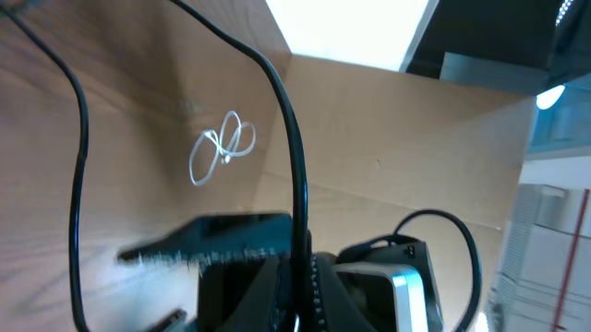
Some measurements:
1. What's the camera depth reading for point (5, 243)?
The depth is 11.0 in.
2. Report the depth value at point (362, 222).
It's 38.3 in away.
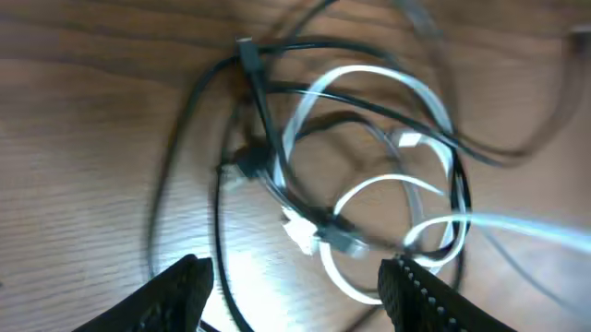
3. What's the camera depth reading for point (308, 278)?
The depth is 7.7 in.
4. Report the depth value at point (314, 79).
It's 7.1 in away.
